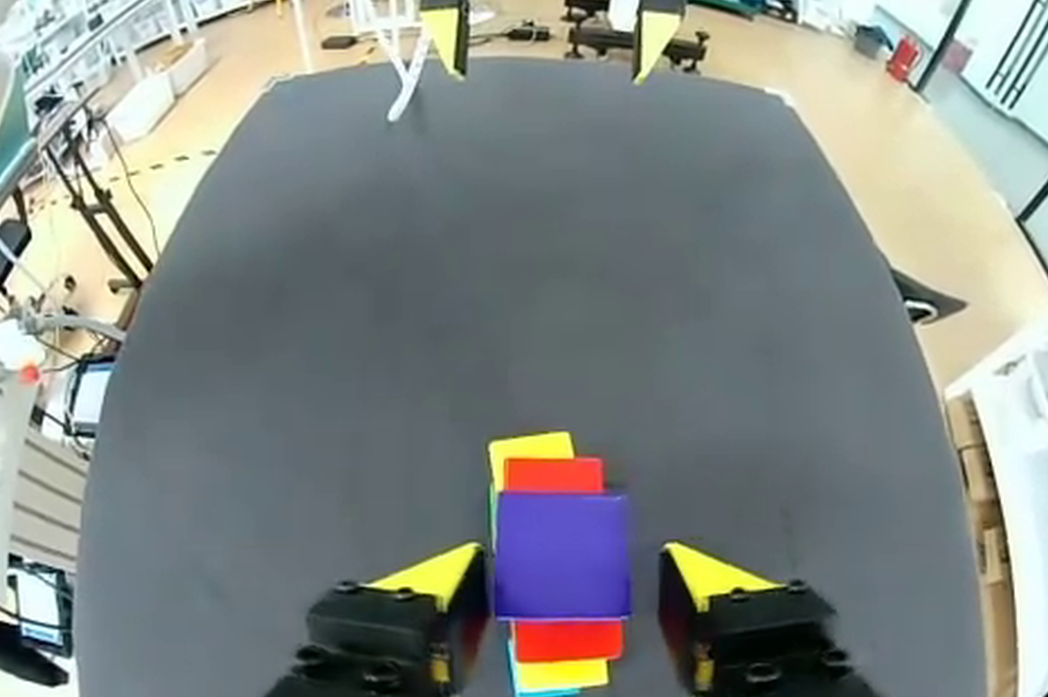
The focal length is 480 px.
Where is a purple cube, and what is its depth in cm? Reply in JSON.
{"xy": [563, 569], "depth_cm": 12.4}
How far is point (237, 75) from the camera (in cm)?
172.6
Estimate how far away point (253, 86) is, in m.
1.66
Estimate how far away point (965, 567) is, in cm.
25.9
